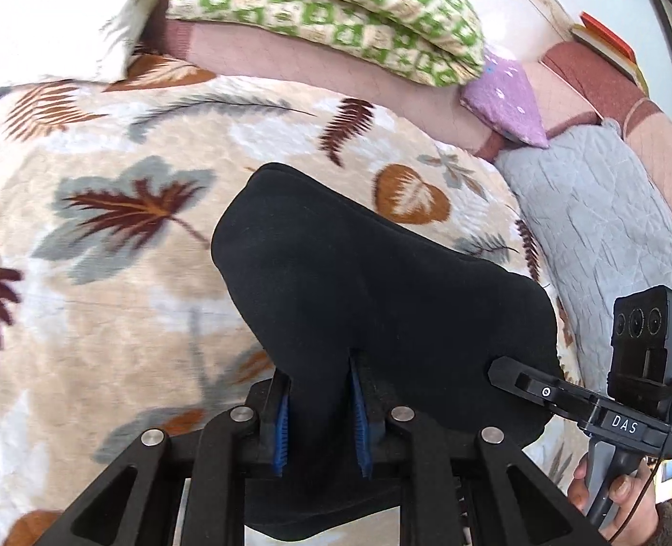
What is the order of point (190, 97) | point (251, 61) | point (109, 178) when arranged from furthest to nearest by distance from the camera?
point (251, 61), point (190, 97), point (109, 178)

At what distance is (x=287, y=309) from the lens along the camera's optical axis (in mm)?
100

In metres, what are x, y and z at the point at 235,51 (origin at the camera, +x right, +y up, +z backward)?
(-0.151, 0.348, -0.350)

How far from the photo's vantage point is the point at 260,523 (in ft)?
0.267

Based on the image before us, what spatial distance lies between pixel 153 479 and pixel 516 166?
728 mm

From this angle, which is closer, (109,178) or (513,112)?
(109,178)

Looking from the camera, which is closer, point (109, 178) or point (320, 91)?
point (109, 178)

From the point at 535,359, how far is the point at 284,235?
0.532ft

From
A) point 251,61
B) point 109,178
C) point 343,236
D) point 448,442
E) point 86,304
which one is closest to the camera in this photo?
point 448,442

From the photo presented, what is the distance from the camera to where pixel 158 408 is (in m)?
0.139

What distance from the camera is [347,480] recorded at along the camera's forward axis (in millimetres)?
94

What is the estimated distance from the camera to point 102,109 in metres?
0.226

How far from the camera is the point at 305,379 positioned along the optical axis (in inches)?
3.76

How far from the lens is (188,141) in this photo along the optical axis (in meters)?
0.257

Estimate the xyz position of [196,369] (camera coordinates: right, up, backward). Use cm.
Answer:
(-8.6, -6.0, -16.2)

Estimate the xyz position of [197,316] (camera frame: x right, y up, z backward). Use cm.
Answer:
(-9.0, -2.8, -17.9)

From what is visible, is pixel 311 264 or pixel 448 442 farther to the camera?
pixel 311 264

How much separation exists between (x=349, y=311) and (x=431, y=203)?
0.322m

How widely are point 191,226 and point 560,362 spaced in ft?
1.701

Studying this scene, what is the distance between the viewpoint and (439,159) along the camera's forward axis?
0.496 m

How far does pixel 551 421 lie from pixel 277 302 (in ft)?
1.265

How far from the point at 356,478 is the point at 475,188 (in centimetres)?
52.7

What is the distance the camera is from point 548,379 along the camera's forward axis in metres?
0.135
